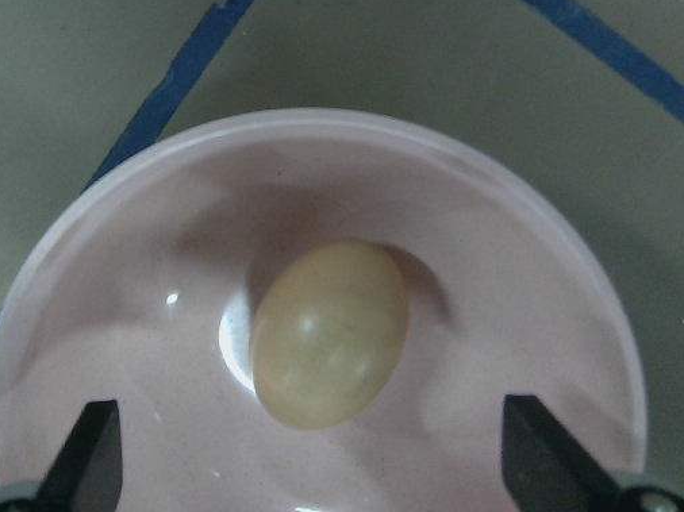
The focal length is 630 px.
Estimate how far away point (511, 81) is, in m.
0.202
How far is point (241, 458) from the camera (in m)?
0.202
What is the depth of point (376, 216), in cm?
18.8
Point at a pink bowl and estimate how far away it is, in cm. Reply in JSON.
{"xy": [129, 305], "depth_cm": 18.2}
